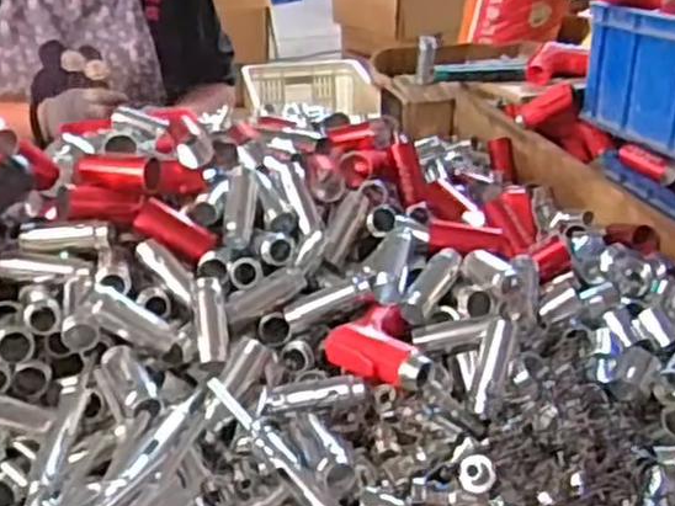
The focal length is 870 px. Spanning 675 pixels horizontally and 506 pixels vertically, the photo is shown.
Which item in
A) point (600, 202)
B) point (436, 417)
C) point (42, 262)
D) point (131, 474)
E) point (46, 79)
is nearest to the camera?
point (131, 474)

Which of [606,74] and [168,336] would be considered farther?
[606,74]

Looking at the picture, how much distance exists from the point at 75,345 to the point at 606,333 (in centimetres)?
39.6

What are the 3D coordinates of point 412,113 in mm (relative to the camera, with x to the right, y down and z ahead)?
(116, -212, 1328)

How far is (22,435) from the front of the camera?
60.6 centimetres

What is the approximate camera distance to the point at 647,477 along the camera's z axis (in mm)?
546

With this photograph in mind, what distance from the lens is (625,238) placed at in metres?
0.907

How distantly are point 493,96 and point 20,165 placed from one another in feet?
2.302

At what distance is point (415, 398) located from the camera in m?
0.602

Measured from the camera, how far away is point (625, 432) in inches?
23.87

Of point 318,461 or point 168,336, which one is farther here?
point 168,336

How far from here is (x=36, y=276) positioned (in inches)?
27.52

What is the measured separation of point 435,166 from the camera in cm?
103.1

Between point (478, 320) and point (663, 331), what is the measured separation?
16.5 cm

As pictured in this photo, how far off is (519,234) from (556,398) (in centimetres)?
18.1

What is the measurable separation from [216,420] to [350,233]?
0.691 feet

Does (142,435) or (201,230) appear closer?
(142,435)

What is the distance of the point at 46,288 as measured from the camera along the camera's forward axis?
2.281ft

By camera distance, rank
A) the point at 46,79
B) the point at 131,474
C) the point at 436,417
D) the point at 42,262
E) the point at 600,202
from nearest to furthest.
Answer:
the point at 131,474
the point at 436,417
the point at 42,262
the point at 600,202
the point at 46,79

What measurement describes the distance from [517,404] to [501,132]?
25.49 inches

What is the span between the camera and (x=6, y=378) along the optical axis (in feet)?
2.039

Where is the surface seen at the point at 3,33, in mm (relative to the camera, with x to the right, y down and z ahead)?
(-535, -352, 1444)

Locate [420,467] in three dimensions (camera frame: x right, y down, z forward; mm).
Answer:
(54, 137, 553)
